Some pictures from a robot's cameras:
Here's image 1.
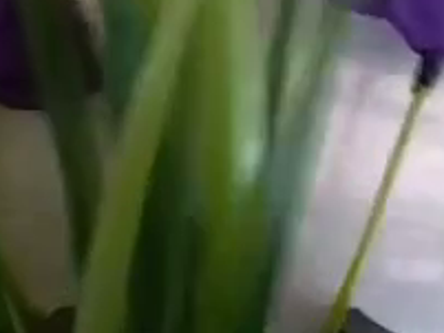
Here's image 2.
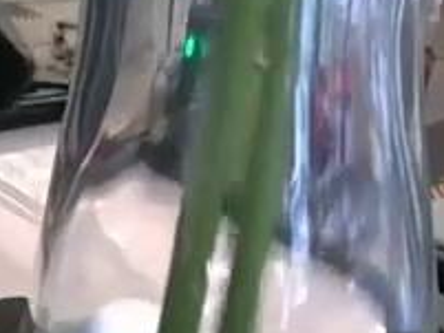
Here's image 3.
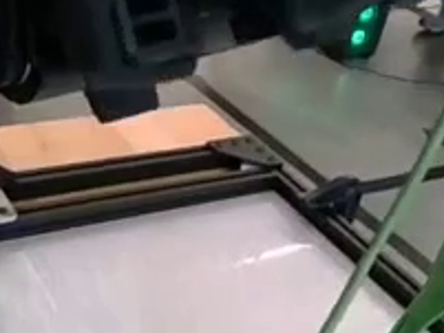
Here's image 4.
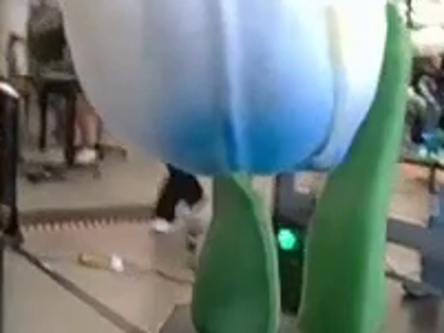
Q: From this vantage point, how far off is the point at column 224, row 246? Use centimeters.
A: 9.0 cm
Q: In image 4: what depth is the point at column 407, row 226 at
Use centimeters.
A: 349.5 cm
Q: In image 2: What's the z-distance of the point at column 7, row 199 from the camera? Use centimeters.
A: 41.5 cm
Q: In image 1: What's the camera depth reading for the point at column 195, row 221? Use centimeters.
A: 9.8 cm
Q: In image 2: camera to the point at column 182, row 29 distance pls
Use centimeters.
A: 8.6 cm
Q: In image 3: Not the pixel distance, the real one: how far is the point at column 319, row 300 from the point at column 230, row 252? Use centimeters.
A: 9.0 cm
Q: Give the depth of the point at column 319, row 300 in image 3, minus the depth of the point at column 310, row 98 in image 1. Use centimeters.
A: 52.3 cm
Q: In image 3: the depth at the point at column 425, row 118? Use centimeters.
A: 326.0 cm
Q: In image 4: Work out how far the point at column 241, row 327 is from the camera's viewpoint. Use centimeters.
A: 8.8 cm
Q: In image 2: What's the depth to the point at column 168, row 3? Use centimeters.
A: 8.7 cm
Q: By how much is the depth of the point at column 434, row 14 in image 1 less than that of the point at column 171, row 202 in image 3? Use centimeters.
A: 59.4 cm
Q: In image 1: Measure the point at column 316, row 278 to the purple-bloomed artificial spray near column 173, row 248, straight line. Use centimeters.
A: 2.2 cm
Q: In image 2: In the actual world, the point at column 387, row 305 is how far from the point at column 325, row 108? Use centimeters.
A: 2.5 cm
